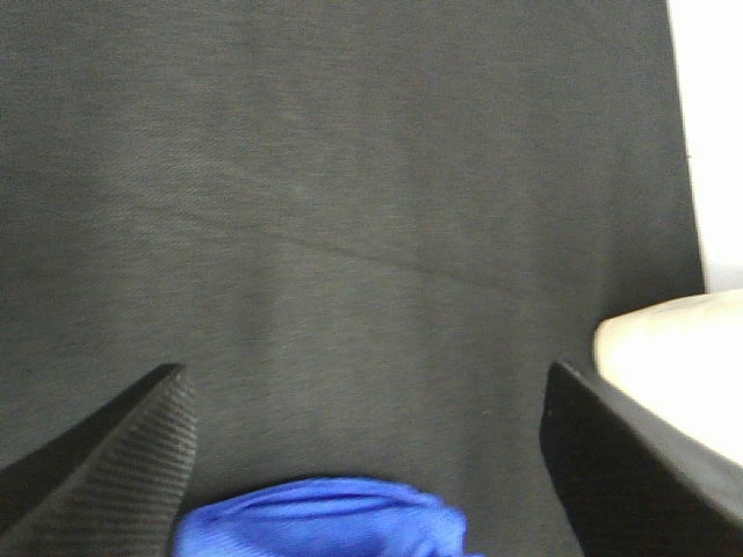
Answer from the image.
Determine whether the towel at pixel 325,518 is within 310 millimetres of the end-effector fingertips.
yes
